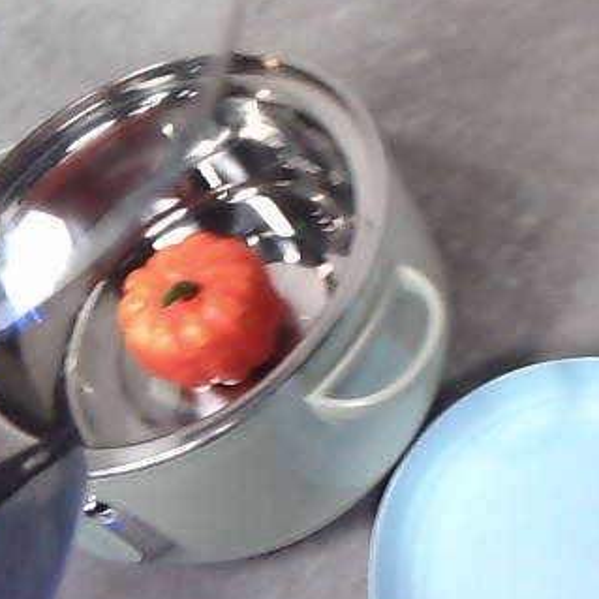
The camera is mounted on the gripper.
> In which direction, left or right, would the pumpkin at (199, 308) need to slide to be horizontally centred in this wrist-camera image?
Right.
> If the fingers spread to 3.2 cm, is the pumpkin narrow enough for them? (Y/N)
N.
